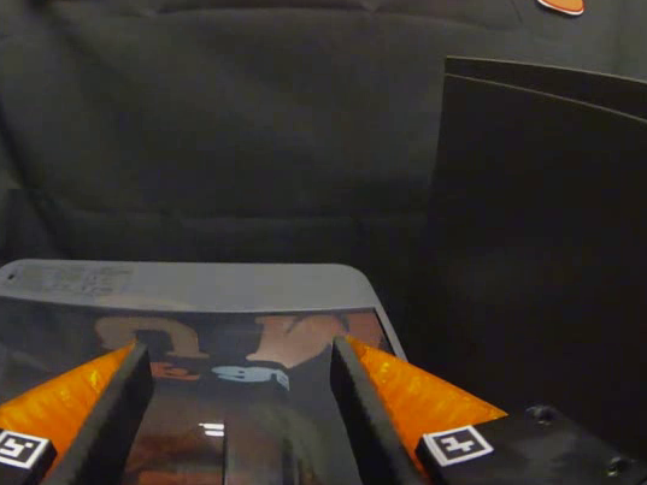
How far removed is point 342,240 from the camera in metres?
0.47

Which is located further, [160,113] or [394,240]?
[394,240]

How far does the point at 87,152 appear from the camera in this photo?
14.93 inches

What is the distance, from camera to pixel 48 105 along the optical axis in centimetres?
34.7

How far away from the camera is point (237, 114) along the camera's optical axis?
37.8cm

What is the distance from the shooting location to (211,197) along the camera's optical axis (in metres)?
0.42

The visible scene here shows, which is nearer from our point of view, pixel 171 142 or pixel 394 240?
pixel 171 142

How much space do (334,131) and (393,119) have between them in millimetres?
67

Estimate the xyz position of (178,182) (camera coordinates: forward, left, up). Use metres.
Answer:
(0.407, 0.158, 0.075)

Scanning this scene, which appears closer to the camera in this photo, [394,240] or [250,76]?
[250,76]

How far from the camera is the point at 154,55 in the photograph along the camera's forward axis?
337 millimetres

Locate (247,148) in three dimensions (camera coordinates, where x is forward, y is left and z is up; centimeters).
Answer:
(39.6, 7.8, 11.2)

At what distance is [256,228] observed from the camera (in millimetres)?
451

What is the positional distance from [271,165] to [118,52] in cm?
22.2

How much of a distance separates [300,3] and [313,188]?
23.0 centimetres

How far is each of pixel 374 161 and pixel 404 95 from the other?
3.55 inches

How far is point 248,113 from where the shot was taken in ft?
1.24

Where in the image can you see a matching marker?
[457,443]
